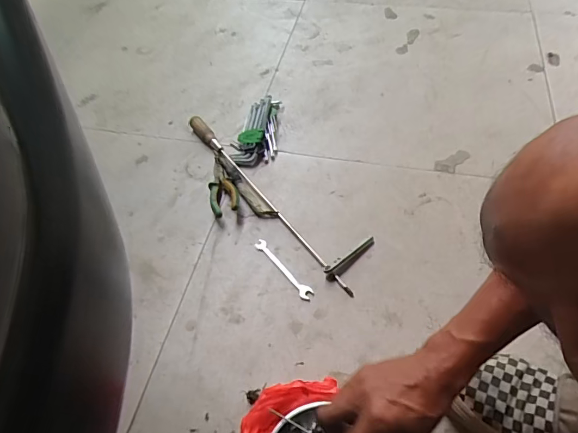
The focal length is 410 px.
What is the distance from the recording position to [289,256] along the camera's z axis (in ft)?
2.22

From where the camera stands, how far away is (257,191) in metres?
0.75

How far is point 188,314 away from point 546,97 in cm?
81.6

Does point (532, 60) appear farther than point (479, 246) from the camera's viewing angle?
Yes

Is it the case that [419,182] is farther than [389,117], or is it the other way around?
[389,117]

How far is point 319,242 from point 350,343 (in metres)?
0.17

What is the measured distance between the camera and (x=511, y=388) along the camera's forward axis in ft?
1.62

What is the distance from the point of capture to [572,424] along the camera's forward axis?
441 mm

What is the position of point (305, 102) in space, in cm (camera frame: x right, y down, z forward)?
(3.5, -24.6, 89.2)

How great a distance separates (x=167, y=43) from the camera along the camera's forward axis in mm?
1056

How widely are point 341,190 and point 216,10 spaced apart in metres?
0.71

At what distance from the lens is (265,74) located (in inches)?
37.87

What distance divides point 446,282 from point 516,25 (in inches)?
29.72

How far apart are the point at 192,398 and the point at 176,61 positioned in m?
0.78

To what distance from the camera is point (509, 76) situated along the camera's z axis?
897mm

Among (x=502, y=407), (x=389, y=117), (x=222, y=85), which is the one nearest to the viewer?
(x=502, y=407)

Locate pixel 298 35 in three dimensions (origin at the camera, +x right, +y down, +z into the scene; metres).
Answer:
(0.024, -0.459, 1.047)

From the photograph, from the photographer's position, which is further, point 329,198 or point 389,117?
point 389,117

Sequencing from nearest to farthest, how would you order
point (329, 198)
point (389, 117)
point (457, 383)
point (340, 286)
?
point (457, 383)
point (340, 286)
point (329, 198)
point (389, 117)

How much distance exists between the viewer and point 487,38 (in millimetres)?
984

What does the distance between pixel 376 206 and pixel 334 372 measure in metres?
0.29

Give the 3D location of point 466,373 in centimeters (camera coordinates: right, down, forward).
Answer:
(17.7, 15.8, 41.4)

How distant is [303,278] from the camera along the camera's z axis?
649mm
